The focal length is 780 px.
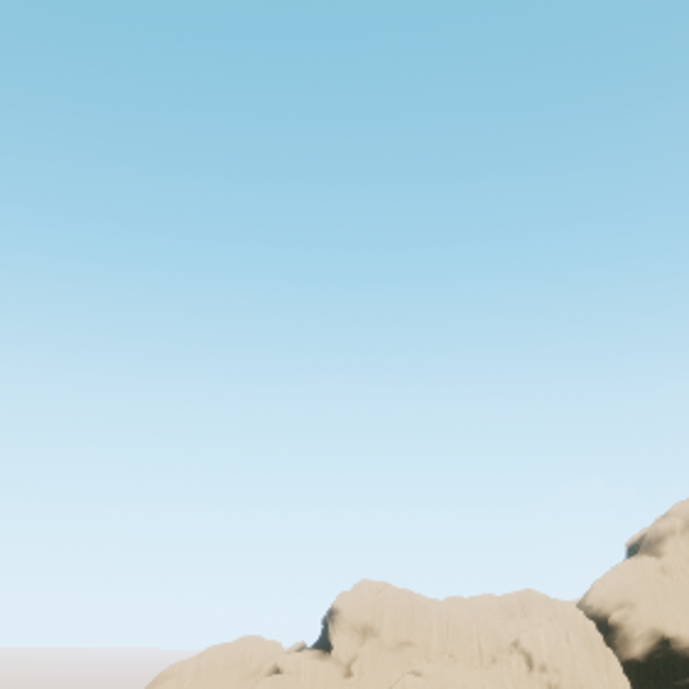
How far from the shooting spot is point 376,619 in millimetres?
66122

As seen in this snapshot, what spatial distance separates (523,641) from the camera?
2426 inches

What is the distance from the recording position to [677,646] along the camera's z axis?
72.9m

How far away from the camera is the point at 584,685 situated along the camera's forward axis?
57.2 meters

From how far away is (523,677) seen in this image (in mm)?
58740

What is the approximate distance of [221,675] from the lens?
7428cm

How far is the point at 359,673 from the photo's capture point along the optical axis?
6185 cm
